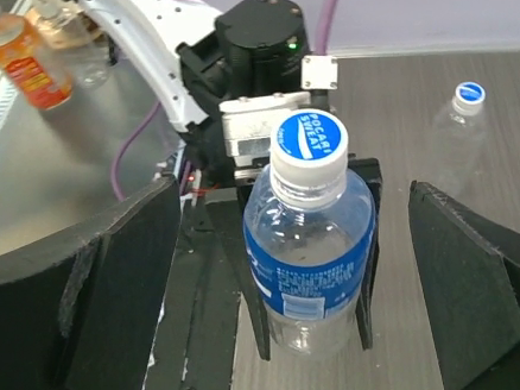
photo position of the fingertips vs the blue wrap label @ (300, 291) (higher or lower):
Higher.
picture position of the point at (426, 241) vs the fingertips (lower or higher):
Lower.
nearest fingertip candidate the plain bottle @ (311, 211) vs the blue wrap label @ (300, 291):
The plain bottle.
